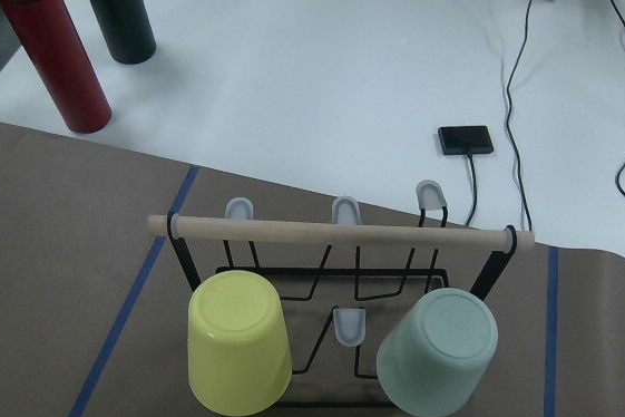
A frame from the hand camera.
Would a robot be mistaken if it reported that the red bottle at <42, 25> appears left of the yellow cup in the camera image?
no

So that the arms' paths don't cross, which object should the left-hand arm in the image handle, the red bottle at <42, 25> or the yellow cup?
the red bottle

